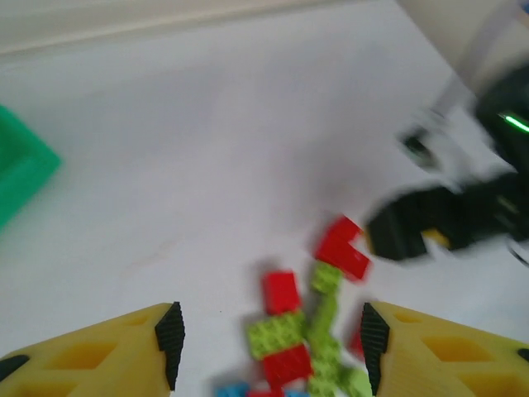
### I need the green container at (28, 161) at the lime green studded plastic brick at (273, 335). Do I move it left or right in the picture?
right

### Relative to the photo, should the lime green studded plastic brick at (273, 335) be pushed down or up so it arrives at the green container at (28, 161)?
up

